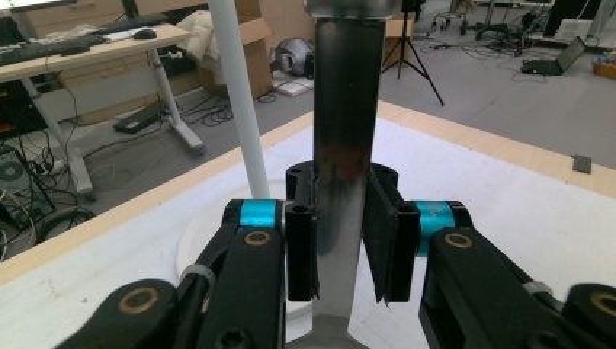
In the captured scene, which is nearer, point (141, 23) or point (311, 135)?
point (311, 135)

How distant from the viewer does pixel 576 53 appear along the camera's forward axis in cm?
233.5

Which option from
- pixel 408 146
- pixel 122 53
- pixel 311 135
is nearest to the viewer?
pixel 408 146

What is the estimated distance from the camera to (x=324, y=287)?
0.355ft

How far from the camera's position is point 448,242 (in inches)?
2.67

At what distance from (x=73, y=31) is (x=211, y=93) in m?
1.09

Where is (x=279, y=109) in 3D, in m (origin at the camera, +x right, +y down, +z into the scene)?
(-0.197, -0.443, 2.160)

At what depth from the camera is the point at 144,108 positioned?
2.31 meters

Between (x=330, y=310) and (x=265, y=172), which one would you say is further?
(x=265, y=172)

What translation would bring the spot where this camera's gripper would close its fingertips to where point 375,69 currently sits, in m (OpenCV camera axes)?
(0.005, -0.030, -0.046)

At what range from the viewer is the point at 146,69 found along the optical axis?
178.1cm

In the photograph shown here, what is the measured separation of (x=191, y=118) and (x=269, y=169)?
1902mm

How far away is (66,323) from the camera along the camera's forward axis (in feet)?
1.01

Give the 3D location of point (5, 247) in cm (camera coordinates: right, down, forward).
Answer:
(-126.7, 30.6, 131.0)

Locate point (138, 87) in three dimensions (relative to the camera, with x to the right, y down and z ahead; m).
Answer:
(-0.969, -0.494, 1.791)

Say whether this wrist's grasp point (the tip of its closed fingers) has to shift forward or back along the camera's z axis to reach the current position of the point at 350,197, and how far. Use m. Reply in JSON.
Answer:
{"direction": "back", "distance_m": 0.031}

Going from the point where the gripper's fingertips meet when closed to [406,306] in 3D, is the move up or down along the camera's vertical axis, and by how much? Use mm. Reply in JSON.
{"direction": "down", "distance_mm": 115}

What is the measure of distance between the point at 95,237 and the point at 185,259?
15.7 cm

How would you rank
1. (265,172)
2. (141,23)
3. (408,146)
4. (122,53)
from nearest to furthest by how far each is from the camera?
(265,172)
(408,146)
(122,53)
(141,23)

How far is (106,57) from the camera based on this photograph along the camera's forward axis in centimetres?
126.4

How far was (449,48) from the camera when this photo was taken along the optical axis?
9.826ft

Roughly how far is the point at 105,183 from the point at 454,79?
7.948 feet

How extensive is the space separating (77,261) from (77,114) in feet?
5.47

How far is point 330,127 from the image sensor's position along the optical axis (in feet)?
0.24

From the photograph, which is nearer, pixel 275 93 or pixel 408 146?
pixel 408 146

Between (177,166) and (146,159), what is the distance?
23.7 centimetres

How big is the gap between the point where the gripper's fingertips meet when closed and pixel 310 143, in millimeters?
437
